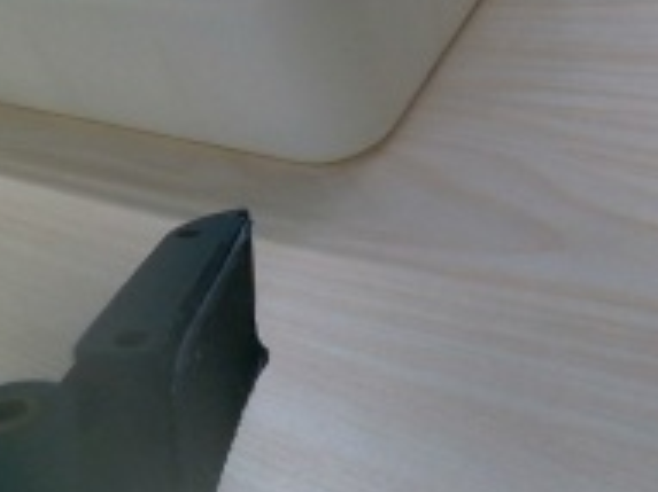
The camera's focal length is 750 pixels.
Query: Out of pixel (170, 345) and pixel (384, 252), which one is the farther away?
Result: pixel (384, 252)
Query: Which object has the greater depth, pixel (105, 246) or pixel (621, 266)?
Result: pixel (105, 246)
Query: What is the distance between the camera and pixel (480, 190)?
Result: approximately 212 mm
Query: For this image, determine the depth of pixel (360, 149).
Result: approximately 230 mm
